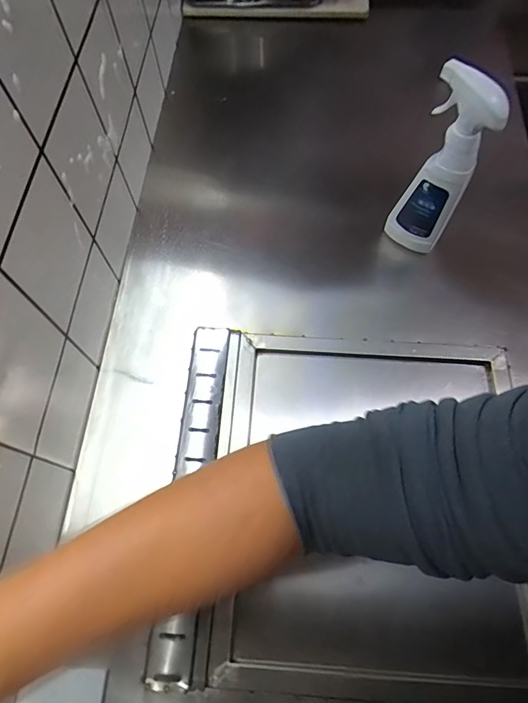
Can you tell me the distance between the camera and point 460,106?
577mm

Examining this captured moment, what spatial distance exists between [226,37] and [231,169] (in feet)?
1.026

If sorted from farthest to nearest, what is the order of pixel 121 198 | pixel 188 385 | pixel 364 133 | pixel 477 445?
pixel 364 133, pixel 121 198, pixel 188 385, pixel 477 445

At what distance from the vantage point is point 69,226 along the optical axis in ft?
1.913

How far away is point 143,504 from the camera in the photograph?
0.310m

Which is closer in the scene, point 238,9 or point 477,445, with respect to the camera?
point 477,445

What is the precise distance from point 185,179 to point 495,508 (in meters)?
1.323

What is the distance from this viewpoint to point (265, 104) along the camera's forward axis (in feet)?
3.435

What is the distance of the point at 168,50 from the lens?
40.33 inches

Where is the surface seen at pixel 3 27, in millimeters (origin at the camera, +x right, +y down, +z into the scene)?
(-254, -316, 430)

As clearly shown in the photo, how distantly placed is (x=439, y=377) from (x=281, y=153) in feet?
2.470

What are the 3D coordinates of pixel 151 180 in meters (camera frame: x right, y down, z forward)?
(-0.350, -0.529, 1.365)

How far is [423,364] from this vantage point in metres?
0.709

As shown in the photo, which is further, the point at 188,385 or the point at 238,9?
the point at 238,9

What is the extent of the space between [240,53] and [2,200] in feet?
3.319

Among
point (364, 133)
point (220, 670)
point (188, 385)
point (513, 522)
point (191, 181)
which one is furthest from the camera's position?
point (191, 181)

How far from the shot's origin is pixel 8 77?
0.442 meters

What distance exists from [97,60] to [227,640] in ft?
2.654

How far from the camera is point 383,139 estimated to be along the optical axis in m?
0.908

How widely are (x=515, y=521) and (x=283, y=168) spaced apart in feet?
3.739

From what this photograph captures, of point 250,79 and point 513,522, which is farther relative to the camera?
point 250,79

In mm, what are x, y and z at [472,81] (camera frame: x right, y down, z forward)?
(260, -337, 548)

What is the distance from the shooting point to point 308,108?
3.318 feet
